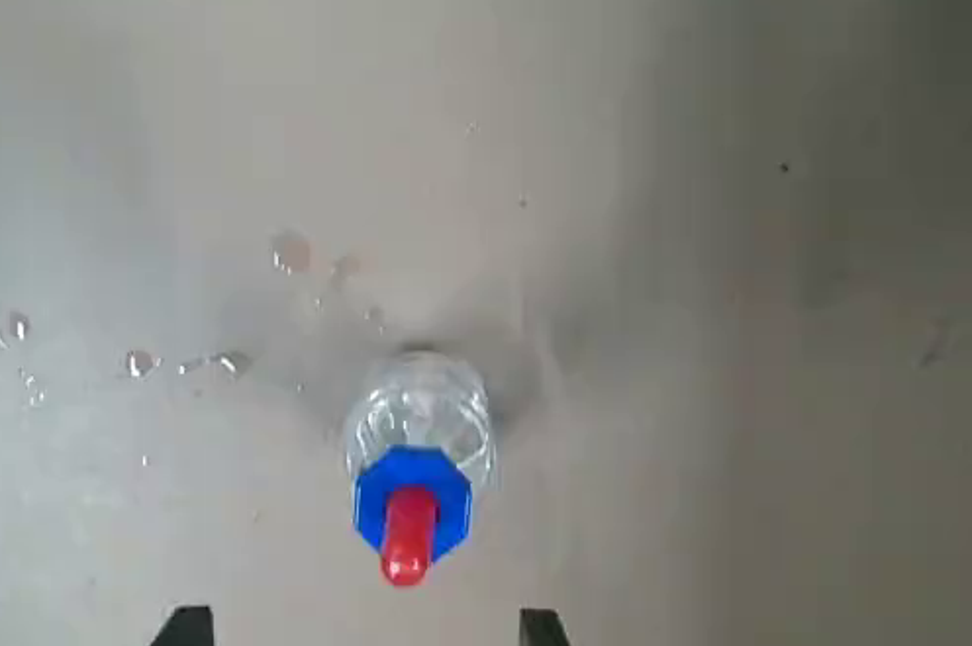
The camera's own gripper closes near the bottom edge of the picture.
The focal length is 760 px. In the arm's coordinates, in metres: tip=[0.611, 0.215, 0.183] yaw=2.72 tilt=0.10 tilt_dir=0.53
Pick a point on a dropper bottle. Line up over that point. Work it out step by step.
Dropper bottle: at (416, 443)
Going straight down, the gripper lands at: (393, 528)
Error right in the picture ~ 0.004 m
Error up in the picture ~ 0.013 m
Picture right, in the arm's axes = (cos(yaw), sin(yaw)) = (cos(2.72), sin(2.72)) = (-0.912, 0.409)
Picture up, in the arm's axes = (-sin(yaw), cos(yaw)) = (-0.409, -0.912)
Move = error right * picture right + error up * picture up = 0.004 * (-0.912, 0.409) + 0.013 * (-0.409, -0.912) = (-0.009, -0.010) m
Target = tip + move = (0.611, 0.215) + (-0.009, -0.010) = (0.602, 0.205) m
Distance to move = sqrt((-0.009)**2 + (-0.010)**2) = 0.013 m
Lined up already (within 0.02 m)? 0.013 < 0.02, so yes
